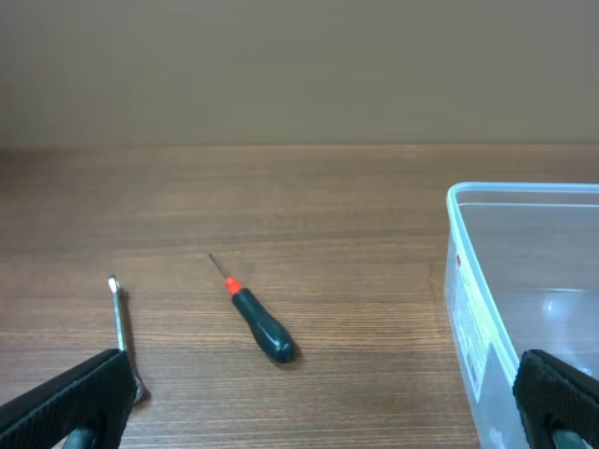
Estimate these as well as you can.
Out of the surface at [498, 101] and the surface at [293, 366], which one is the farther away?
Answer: The surface at [498, 101].
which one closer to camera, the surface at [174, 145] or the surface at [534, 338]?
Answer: The surface at [534, 338].
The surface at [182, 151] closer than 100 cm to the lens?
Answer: Yes.
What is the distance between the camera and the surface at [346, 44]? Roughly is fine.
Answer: 54 cm.
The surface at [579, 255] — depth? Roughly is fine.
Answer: 31 cm.
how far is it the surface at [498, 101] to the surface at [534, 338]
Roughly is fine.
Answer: 39 cm.
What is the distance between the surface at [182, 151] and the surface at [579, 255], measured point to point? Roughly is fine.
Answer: 52 cm.
